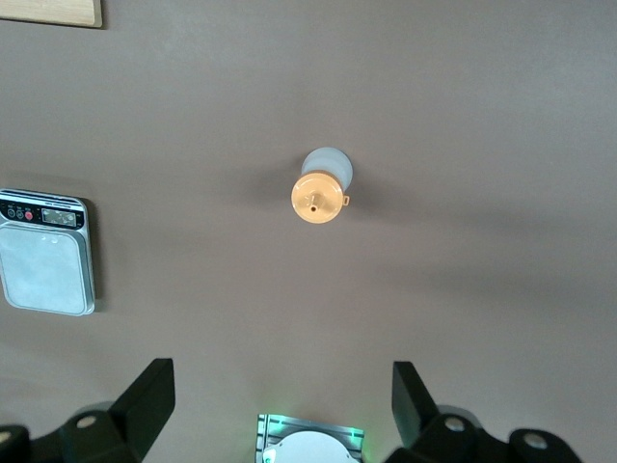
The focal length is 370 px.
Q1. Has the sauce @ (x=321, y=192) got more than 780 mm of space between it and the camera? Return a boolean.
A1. false

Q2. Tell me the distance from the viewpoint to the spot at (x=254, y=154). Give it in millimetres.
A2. 529 mm

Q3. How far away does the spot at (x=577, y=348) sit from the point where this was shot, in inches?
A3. 22.7 in

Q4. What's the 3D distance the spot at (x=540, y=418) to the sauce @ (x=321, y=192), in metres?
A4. 0.574 m

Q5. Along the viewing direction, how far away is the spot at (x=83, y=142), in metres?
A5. 0.549 m

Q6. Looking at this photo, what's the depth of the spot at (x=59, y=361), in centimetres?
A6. 69.2 cm

